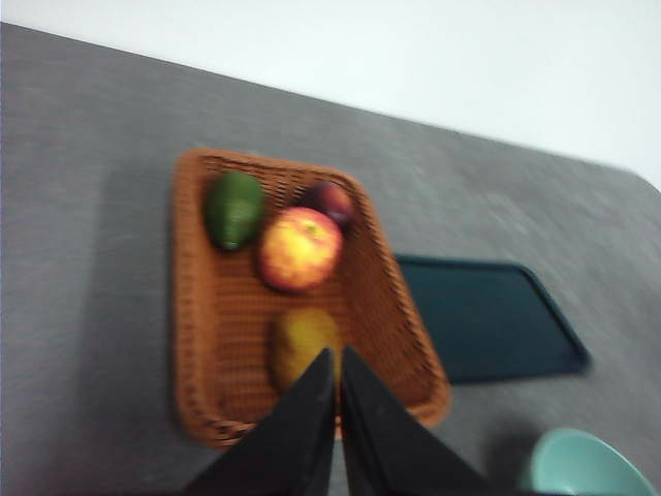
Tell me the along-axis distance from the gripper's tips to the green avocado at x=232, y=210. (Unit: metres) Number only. 0.291
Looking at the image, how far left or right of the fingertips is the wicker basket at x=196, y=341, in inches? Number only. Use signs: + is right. -3.7
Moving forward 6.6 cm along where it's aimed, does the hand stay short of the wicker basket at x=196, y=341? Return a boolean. True
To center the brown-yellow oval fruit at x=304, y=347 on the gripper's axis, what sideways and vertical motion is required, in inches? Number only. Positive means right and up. -1.0, -4.6
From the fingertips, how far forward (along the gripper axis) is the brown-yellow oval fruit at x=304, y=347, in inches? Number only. 7.4
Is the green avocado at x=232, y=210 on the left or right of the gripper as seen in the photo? left
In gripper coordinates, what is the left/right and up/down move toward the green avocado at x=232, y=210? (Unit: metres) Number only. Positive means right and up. -0.093, -0.041
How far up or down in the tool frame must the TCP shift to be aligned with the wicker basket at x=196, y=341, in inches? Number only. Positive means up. -3.7
